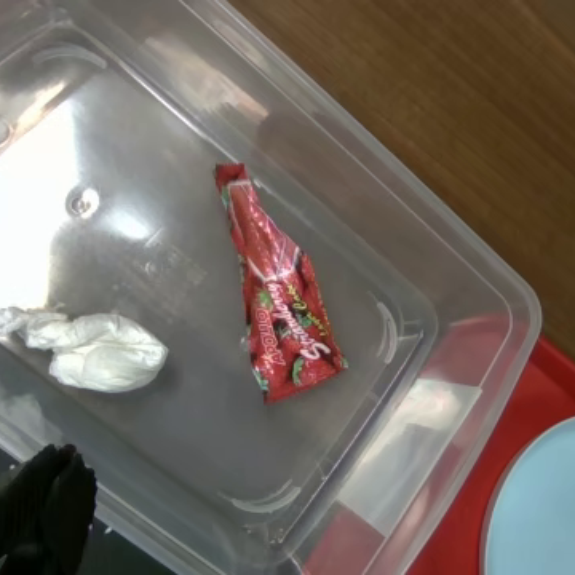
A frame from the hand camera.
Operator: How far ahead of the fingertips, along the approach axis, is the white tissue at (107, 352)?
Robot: approx. 0.137 m
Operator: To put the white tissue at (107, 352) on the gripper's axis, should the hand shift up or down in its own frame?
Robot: down
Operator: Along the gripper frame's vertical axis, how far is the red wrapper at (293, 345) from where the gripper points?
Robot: down 0.087 m
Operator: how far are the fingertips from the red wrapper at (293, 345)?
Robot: approx. 0.203 m
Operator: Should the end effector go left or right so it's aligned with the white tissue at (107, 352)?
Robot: left
